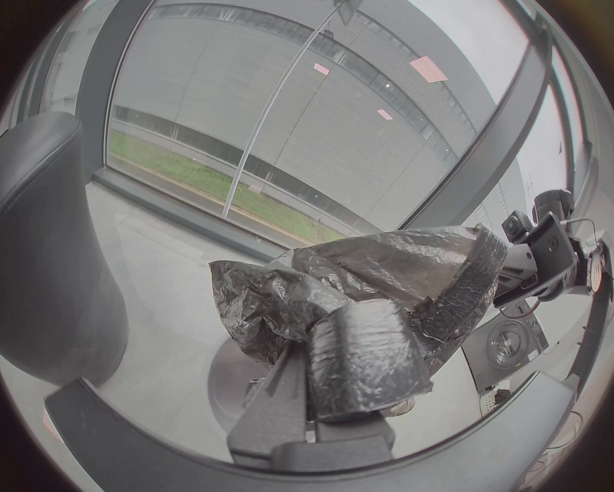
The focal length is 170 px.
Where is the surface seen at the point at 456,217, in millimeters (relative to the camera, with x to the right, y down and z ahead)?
(542, -108, 466)

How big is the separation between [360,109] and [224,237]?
0.653 m

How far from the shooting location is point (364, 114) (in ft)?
1.364

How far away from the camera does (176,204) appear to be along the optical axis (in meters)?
0.559

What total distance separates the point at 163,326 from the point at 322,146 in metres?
0.696

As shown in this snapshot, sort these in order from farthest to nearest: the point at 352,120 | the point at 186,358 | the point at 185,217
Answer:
1. the point at 185,217
2. the point at 352,120
3. the point at 186,358

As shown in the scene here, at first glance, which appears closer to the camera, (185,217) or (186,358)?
(186,358)

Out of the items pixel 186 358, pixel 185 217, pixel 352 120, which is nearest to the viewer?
pixel 186 358

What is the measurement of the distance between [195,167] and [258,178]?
25.4 cm

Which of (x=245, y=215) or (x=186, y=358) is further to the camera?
(x=245, y=215)

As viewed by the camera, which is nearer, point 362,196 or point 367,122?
point 367,122

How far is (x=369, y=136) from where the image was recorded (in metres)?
0.461

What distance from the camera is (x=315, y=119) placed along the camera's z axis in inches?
16.83

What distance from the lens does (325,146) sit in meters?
0.480

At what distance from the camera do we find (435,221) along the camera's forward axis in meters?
0.541

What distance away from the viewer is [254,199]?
0.595m

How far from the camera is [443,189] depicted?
538 mm

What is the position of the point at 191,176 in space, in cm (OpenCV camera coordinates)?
(-43.8, -26.9, 52.4)

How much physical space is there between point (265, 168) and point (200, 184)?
0.882ft

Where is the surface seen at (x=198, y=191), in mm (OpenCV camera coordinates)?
(-425, -218, 564)

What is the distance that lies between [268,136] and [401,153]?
0.456m

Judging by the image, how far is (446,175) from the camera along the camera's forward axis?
1.734 ft

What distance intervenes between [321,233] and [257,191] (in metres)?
0.310
